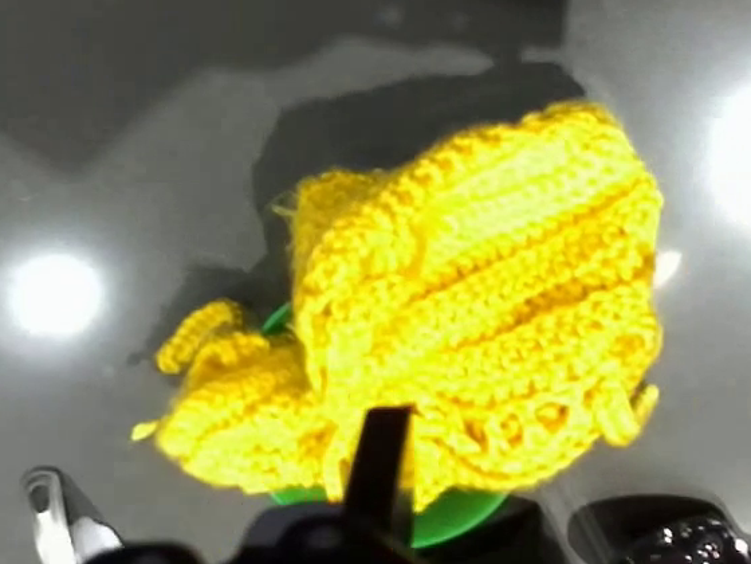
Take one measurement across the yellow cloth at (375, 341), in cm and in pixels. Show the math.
True size ≈ 18.3 cm
Edge pixels: (177, 397), (653, 264)
Apparent size = √((653 - 177)² + (397 - 264)²) = 494 px
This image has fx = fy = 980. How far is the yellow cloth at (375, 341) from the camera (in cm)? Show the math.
Depth = focal length × true size / apparent size = 980 × 18.3 / 494 = 36.3 cm
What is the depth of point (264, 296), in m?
0.428
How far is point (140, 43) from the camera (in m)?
0.393
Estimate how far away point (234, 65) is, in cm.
39.4
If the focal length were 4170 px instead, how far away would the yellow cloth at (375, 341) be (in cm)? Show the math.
Depth = focal length × true size / apparent size = 4170 × 18.3 / 494 = 154.5 cm
